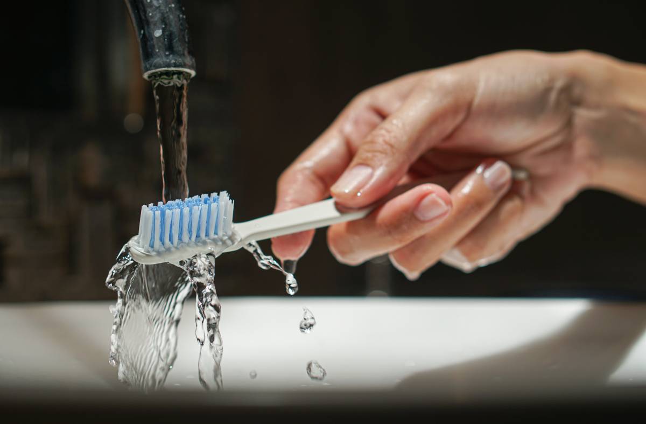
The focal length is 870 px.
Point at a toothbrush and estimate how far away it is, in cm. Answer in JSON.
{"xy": [225, 235], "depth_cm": 34.3}
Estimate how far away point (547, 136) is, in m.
0.442
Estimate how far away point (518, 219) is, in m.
0.464
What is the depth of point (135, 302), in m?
0.361
